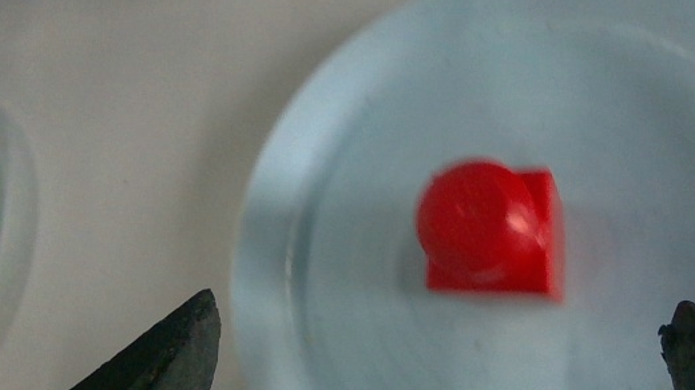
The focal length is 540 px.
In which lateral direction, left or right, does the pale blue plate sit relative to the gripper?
Right
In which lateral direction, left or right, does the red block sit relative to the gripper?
Right
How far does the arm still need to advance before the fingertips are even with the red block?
22 mm
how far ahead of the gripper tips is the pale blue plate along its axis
74 mm
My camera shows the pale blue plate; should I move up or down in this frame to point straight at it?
Up
